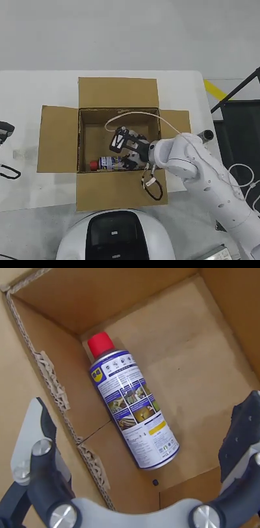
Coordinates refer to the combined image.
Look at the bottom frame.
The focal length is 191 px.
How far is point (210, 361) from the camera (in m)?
0.290
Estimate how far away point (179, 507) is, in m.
0.061
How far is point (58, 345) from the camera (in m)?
0.207
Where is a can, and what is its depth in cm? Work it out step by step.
Pixel: (130, 401)
Edges: (94, 334), (163, 465)
Span in the image = sqrt((163 - 94)**2 + (465 - 334)**2) = 148 px
Actual span ~ 19.3 cm
Depth = focal length * actual span / span in the image = 191 * 19.3 / 148 = 24.9 cm
